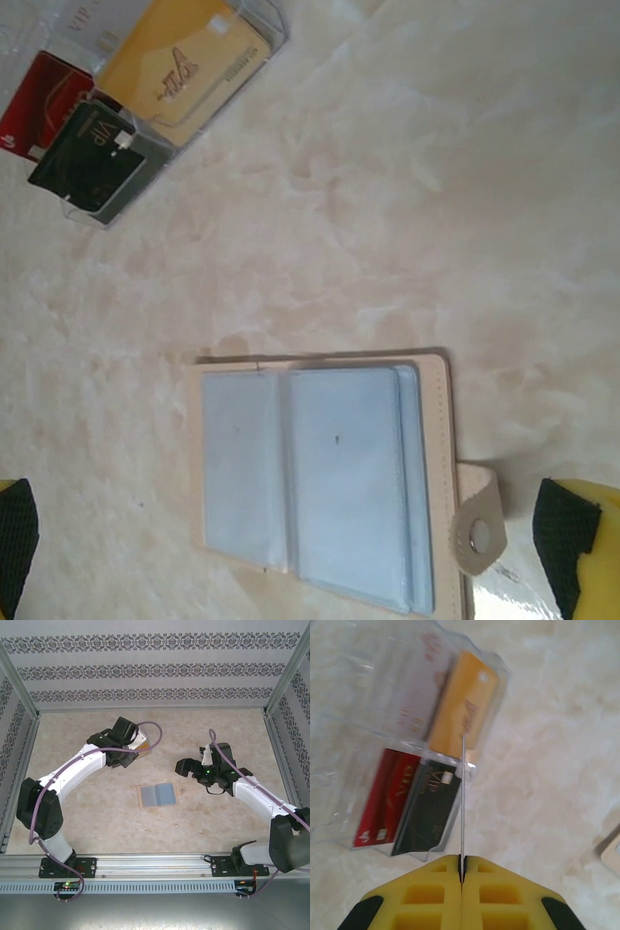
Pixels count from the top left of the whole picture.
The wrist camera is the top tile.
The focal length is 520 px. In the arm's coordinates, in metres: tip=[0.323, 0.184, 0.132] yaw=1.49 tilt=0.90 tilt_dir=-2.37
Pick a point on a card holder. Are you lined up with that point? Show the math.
Card holder: pixel (316, 482)
Where the gripper would land if lowered straight down: (520, 433)
Offset right in the picture ~ -0.088 m
Offset up in the picture ~ -0.029 m
Picture right, in the arm's axes = (cos(yaw), sin(yaw)) = (cos(1.49), sin(1.49)) = (0.081, 0.997)
Picture up, in the arm's axes = (-sin(yaw), cos(yaw)) = (-0.997, 0.081)
Move = offset right * picture right + offset up * picture up = -0.088 * (0.081, 0.997) + (-0.029) * (-0.997, 0.081) = (0.022, -0.090) m
New position = tip + move = (0.323, 0.184) + (0.022, -0.090) = (0.345, 0.094) m
Length of the move = sqrt(0.022**2 + (-0.090)**2) = 0.093 m
Lined up (within 0.02 m)? 0.093 >= 0.02, so no
